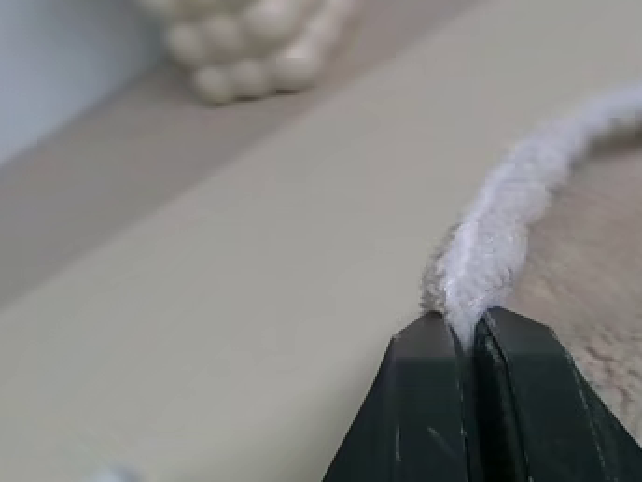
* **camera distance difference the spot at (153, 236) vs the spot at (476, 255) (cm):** 26.4
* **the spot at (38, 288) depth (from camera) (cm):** 37.7
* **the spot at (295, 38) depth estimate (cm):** 39.8
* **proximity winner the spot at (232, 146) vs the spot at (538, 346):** spot at (538, 346)
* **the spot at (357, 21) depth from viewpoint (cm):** 43.8
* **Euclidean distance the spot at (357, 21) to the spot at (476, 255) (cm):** 36.3
